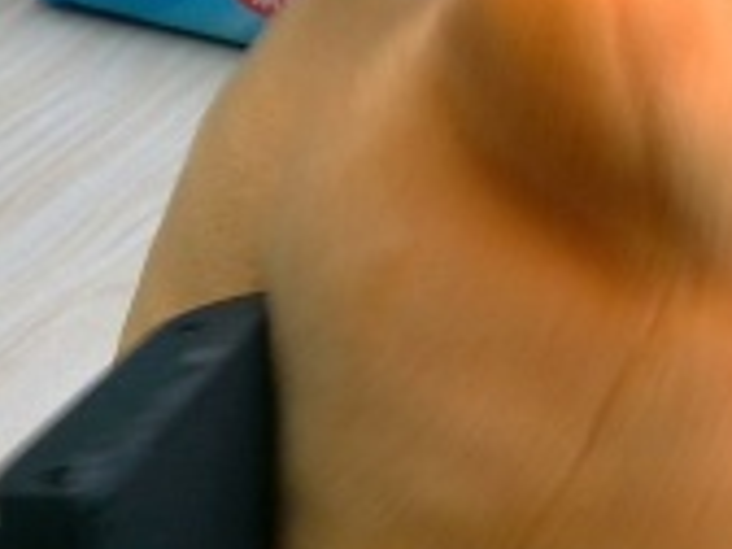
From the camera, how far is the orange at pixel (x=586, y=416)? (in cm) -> Approx. 7.2 centimetres.
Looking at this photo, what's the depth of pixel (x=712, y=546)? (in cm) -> Approx. 6.9 centimetres.
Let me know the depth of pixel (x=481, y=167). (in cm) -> Approx. 7.7 centimetres.
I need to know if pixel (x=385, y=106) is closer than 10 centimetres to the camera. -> Yes.
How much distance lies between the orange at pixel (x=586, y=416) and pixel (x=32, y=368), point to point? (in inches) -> Approx. 6.4 inches.
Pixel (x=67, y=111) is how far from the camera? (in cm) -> Approx. 27.2 centimetres.
